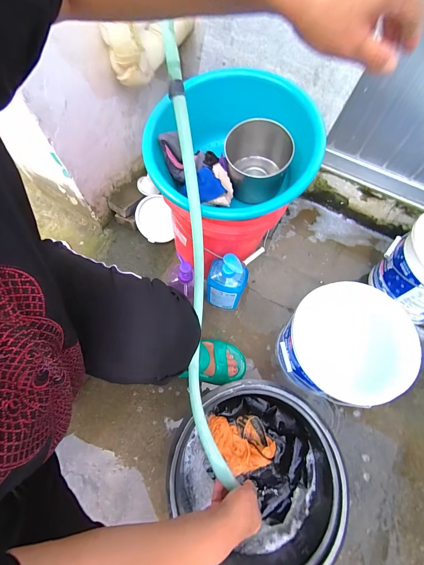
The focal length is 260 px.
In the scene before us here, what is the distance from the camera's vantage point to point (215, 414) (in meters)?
0.683

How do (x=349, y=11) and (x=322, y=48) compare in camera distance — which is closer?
(x=349, y=11)

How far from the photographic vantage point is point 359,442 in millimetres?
735

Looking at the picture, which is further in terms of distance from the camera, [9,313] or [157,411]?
[157,411]

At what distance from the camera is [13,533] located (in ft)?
0.821

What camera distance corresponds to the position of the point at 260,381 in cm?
63.2

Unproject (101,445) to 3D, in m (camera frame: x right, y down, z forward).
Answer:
(-0.305, 0.451, 0.710)

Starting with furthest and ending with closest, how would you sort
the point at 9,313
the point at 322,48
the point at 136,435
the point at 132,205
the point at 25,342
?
1. the point at 132,205
2. the point at 136,435
3. the point at 322,48
4. the point at 25,342
5. the point at 9,313

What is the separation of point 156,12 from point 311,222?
2.924 ft

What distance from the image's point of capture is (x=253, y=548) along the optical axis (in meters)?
0.589

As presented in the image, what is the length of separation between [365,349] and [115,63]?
0.905m

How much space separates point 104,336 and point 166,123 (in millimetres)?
468

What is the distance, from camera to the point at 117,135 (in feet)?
2.611

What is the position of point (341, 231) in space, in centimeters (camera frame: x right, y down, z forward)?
(51.3, -20.3, 102.3)

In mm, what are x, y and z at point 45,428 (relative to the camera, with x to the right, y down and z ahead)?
(-153, 134, 236)

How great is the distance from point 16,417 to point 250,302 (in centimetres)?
75.0

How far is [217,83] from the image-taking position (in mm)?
582

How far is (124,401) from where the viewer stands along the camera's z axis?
0.751m

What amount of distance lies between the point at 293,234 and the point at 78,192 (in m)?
0.761

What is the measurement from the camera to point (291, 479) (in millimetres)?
612

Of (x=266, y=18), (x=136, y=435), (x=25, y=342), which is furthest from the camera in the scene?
(x=136, y=435)

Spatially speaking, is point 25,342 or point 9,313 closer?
point 9,313

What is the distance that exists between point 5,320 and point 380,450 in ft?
3.044
